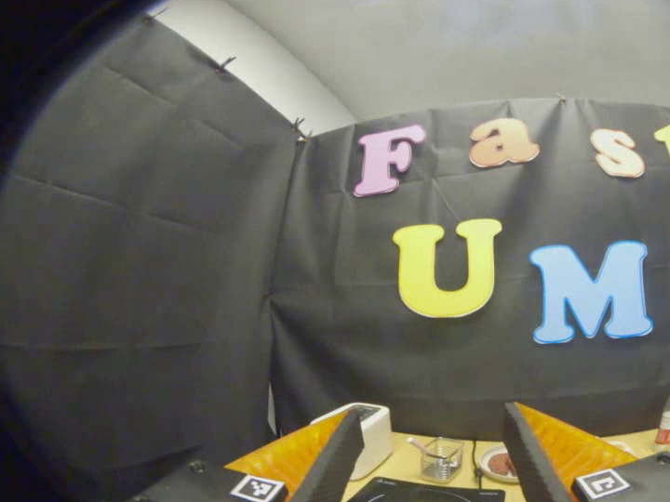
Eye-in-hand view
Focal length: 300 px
Input: Give the range difference of the spot at pixel (x=283, y=285) relative to the spot at pixel (x=266, y=383).
(1) 62mm
(2) 201mm
(3) 111mm
Output: 2
Input: Check whether the distance from the camera to the spot at pixel (x=309, y=244) exceeds 900mm.
(1) Yes
(2) No
Output: 1
Input: How far away from the viewer does the spot at pixel (x=550, y=274) sit?
(1) 2777mm
(2) 701mm
(3) 1396mm
Output: 2
Input: Which of the spot at pixel (x=633, y=283) or the spot at pixel (x=342, y=246) is the shorter distance from the camera?
(1) the spot at pixel (x=633, y=283)
(2) the spot at pixel (x=342, y=246)
Output: 1
Input: Estimate how far from the lens the spot at pixel (x=645, y=275) is.
(1) 329mm
(2) 508mm
Output: 2
